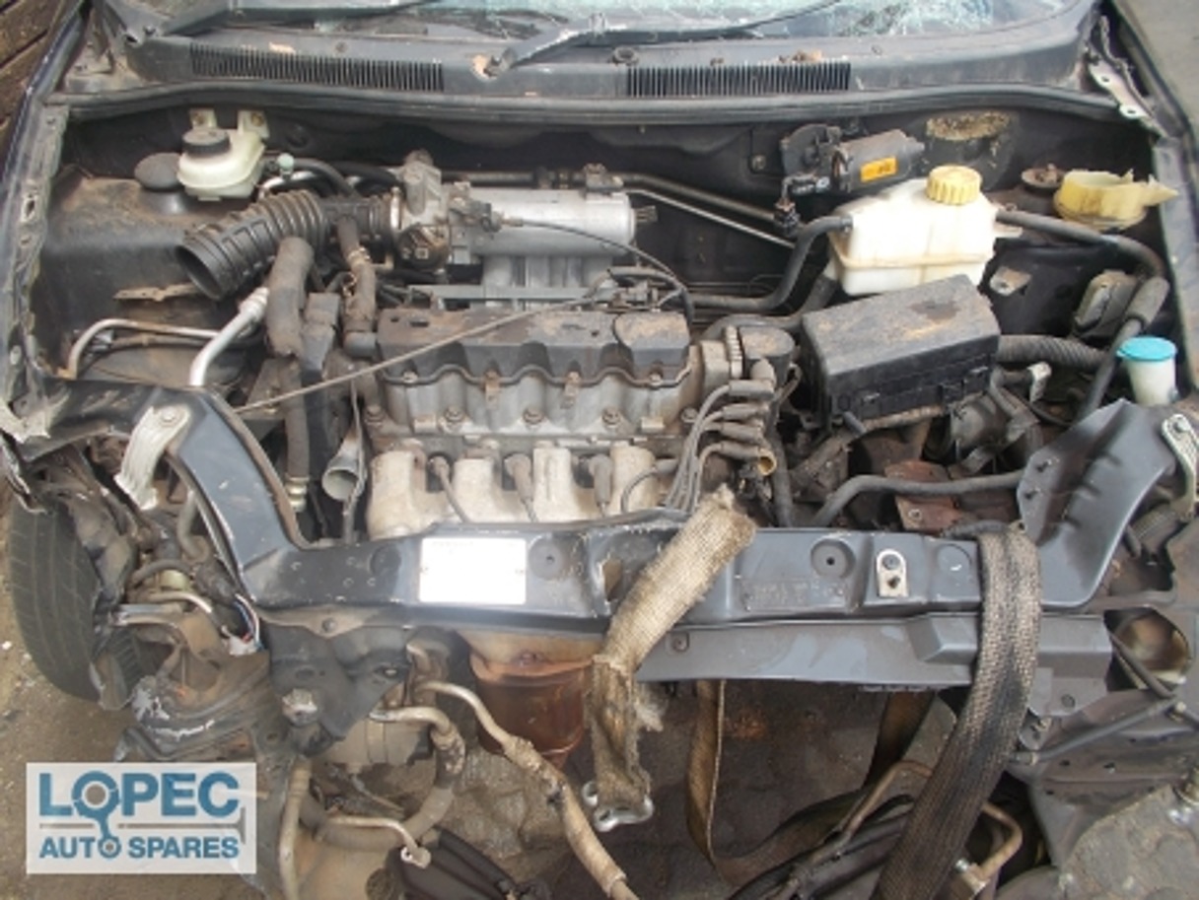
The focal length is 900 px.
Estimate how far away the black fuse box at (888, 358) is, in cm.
101.5
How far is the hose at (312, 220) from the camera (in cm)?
101.2
